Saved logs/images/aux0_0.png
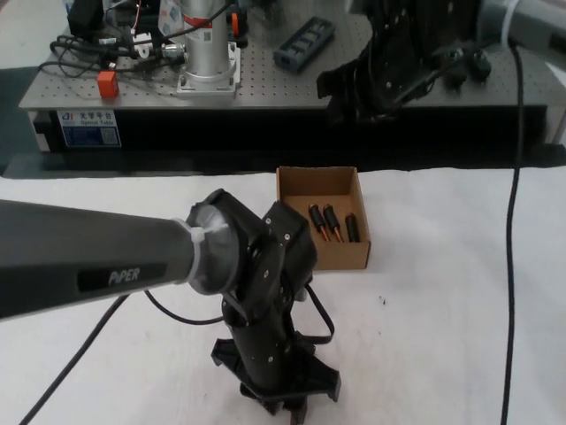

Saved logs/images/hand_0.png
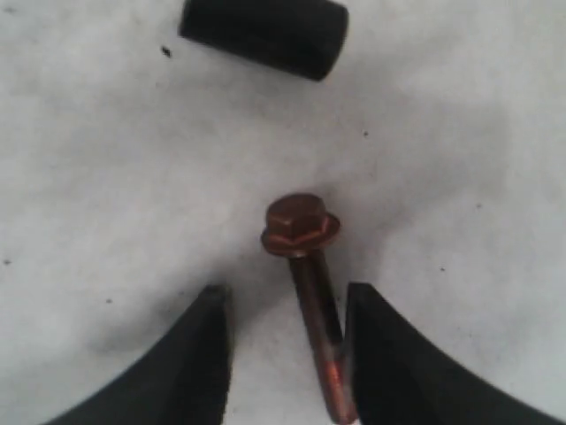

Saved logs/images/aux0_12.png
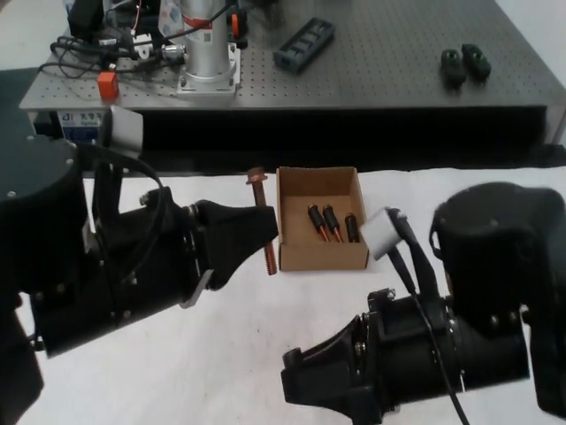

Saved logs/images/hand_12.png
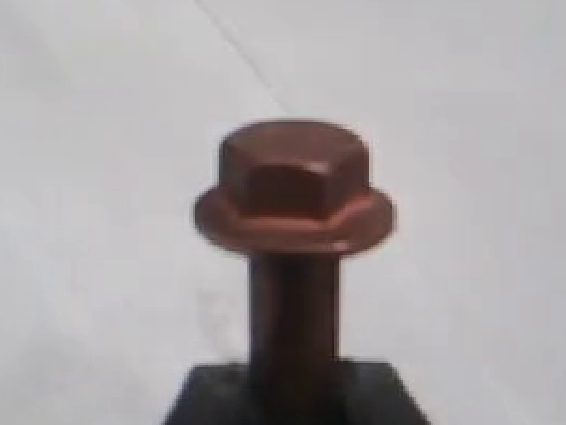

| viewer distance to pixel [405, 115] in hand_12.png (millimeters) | 791 |
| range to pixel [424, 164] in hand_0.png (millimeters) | 124 |
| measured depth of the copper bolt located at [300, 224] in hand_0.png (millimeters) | 106 |
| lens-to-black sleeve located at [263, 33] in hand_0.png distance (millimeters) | 90 |
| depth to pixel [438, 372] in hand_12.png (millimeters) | 746 |
